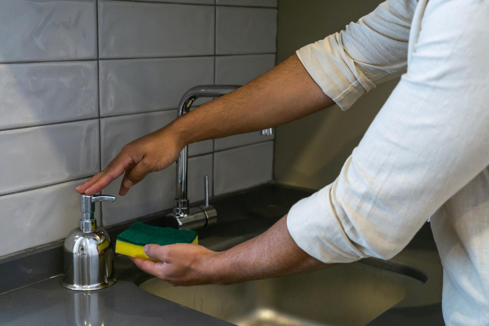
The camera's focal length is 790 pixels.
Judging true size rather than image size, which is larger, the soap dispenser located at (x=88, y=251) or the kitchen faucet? the kitchen faucet
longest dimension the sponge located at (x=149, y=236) 0.5ft
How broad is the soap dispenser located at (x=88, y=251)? 0.3ft
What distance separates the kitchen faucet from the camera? 5.0ft
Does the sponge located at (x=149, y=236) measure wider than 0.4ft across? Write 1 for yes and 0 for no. 0
